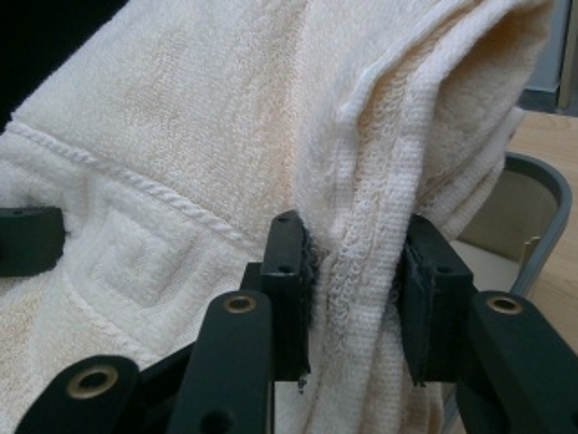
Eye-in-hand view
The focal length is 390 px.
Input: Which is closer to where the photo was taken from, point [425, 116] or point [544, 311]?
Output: point [425, 116]
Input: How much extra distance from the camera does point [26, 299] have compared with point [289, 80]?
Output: 1.4 inches
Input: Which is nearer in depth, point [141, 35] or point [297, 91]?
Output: point [297, 91]
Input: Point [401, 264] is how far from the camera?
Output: 3.0 inches
